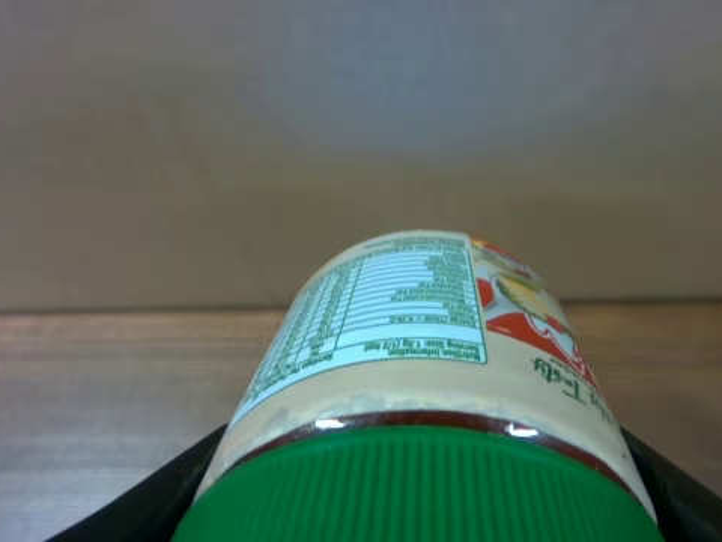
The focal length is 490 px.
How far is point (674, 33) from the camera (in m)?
0.155
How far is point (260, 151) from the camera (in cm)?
20.1
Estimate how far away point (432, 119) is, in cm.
18.7
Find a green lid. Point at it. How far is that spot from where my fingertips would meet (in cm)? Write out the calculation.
Where the fingertips would meet: at (421, 449), depth ≈ 9.5 cm
Green lid: at (415, 482), depth ≈ 5.3 cm
Forward = object depth - fingertip depth = 5.3 - 9.5 = -4.2 cm
Right of the fingertips ≈ 0.0 cm
Down from the fingertips ≈ -1.2 cm
Distance = sqrt(forward^2 + right^2 + down^2) = sqrt((-4.2)^2 + 0.0^2 + (-1.2)^2) = 4.4 cm
